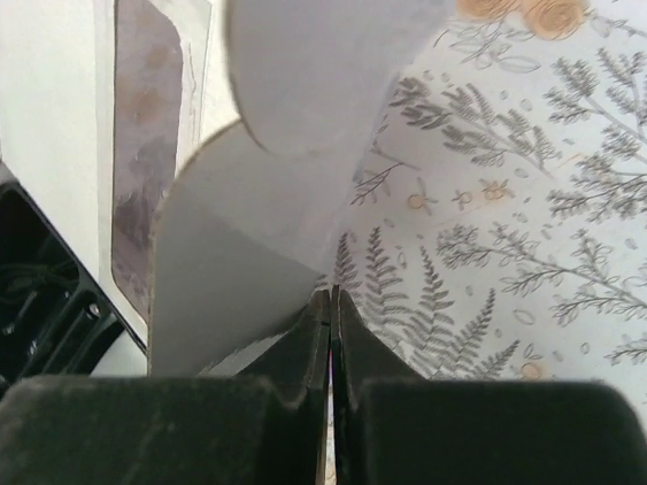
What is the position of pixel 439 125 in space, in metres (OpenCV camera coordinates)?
(0.066, -0.066, 0.252)

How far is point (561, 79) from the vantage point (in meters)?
0.229

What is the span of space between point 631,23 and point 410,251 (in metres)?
0.159

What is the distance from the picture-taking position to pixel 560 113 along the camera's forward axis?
8.97 inches

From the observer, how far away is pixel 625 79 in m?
0.217

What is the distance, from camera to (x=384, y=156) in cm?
26.3

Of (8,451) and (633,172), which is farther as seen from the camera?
(633,172)

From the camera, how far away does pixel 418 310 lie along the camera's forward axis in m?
0.245

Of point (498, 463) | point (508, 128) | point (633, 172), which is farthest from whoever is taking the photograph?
point (508, 128)

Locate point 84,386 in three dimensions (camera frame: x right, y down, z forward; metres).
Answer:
(-0.018, 0.011, 0.034)

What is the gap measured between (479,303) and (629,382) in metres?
0.075

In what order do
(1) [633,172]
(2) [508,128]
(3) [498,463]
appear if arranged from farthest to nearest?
(2) [508,128] → (1) [633,172] → (3) [498,463]

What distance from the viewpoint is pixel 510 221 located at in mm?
232

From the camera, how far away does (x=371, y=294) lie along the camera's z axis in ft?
0.843

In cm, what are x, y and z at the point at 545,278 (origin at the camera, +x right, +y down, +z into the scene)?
(11.1, 1.8, 22.2)

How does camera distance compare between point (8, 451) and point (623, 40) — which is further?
point (623, 40)

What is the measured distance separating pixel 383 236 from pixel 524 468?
0.231 m

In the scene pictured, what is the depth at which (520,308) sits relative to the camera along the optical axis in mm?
225

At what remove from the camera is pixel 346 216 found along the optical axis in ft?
0.881

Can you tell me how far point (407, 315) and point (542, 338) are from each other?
0.069 metres

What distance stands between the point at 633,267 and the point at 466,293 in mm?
79

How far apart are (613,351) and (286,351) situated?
0.610 ft
